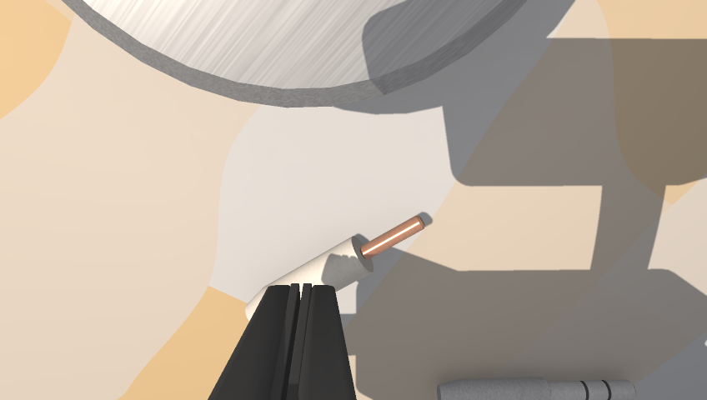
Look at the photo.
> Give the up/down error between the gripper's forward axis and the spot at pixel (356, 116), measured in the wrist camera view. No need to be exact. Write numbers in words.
three centimetres up
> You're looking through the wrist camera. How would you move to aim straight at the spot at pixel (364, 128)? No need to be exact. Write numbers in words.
one centimetre to the right; three centimetres up
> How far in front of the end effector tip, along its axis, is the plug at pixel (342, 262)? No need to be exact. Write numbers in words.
two centimetres
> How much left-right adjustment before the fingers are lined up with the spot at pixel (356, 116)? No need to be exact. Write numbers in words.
one centimetre to the right
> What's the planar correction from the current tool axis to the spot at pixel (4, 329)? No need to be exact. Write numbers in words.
nine centimetres to the left; three centimetres down
